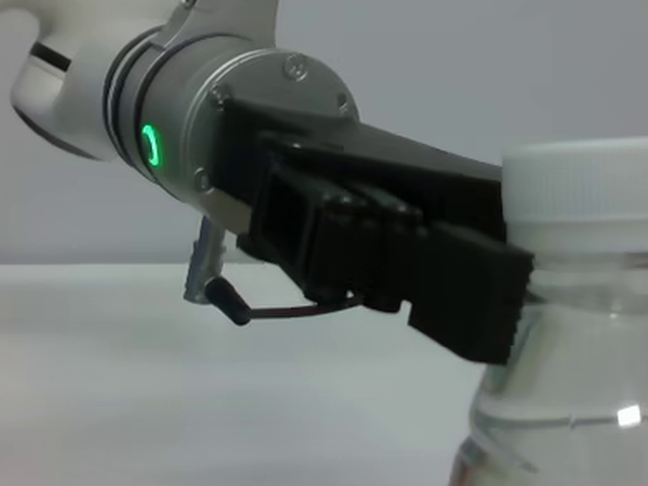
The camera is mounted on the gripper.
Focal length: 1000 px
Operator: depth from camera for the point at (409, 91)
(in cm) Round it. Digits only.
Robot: 76
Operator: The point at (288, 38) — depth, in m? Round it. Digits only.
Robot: 0.73
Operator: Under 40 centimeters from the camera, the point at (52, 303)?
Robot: no
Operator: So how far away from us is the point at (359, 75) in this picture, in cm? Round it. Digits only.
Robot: 75
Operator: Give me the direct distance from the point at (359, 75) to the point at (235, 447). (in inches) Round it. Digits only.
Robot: 13
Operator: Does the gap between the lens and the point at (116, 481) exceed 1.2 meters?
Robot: no
